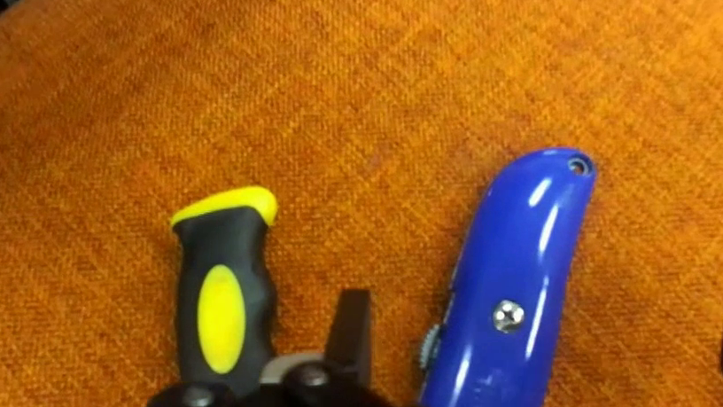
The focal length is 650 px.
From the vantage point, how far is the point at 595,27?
0.209 metres

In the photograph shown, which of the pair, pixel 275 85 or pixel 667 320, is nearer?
pixel 667 320

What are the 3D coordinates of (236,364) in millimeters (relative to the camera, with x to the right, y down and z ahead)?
(-31, 40, 163)

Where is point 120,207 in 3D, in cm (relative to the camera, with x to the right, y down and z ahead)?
(-6.9, 0.2, 19.7)

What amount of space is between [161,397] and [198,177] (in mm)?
98

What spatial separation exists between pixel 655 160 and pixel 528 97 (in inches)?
1.69

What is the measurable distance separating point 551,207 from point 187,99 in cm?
11.6

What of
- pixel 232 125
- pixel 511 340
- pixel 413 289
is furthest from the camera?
pixel 232 125

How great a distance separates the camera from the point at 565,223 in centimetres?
16.3

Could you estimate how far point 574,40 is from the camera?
20.7 cm

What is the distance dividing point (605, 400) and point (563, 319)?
24mm

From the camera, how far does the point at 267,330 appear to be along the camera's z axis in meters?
0.170

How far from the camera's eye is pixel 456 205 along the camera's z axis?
0.620 ft

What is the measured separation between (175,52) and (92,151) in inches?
1.59

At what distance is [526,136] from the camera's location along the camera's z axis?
196 mm

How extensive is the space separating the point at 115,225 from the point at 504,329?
115 millimetres

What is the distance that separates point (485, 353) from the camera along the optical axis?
152 millimetres

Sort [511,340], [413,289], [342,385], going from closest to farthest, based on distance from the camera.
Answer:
1. [342,385]
2. [511,340]
3. [413,289]

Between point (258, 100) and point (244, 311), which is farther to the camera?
point (258, 100)

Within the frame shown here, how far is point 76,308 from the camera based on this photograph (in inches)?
7.34

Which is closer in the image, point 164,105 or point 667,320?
point 667,320

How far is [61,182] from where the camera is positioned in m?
0.202

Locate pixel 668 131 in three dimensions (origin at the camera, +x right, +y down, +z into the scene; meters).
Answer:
(0.095, -0.022, 0.193)
